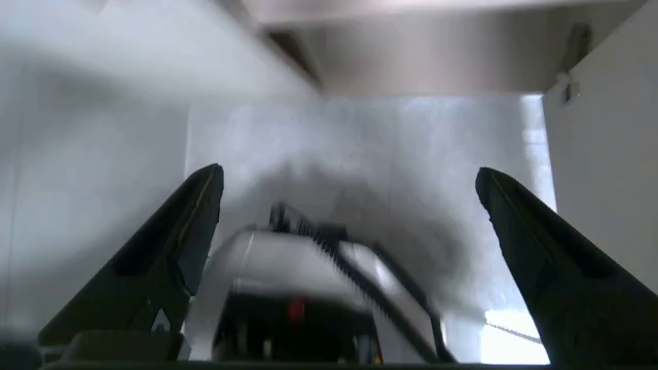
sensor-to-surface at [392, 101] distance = 748mm
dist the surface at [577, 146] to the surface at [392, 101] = 376mm
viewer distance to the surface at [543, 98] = 563mm
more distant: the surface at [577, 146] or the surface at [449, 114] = the surface at [449, 114]
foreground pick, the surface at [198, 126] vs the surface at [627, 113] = the surface at [627, 113]
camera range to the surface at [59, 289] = 637mm
